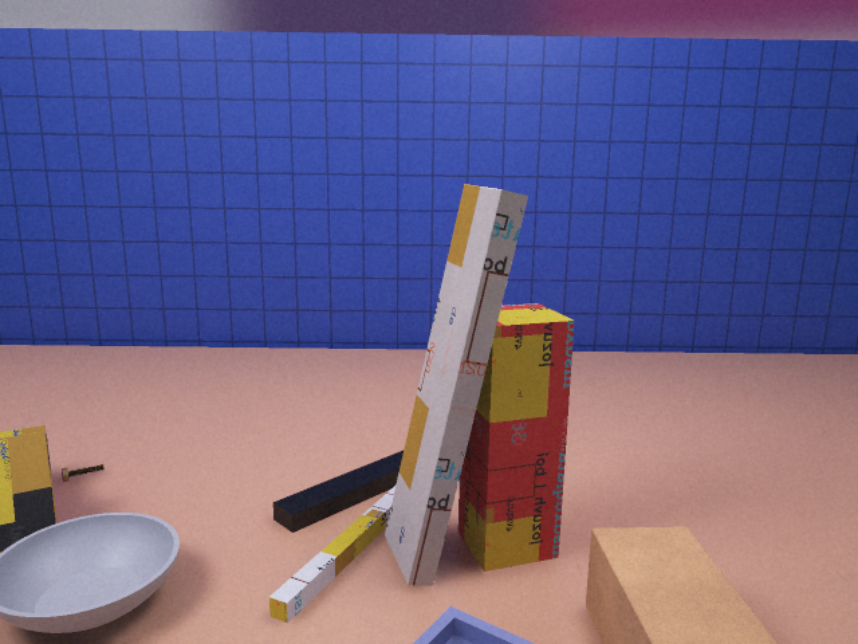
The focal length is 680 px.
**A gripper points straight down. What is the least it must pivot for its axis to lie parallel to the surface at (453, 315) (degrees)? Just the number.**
12

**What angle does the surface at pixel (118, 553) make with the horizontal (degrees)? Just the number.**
40

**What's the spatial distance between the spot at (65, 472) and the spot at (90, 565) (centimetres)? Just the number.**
14

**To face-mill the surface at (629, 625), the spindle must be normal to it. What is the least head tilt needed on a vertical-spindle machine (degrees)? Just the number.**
90

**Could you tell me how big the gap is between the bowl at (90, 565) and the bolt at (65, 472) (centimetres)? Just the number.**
12

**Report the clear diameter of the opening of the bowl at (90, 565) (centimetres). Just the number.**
10

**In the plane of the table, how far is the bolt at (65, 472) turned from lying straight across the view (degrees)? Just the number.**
31

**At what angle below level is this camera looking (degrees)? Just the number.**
14

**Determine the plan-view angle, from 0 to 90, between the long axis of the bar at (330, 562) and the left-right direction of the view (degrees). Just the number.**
64

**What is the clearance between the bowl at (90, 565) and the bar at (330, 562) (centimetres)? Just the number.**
6

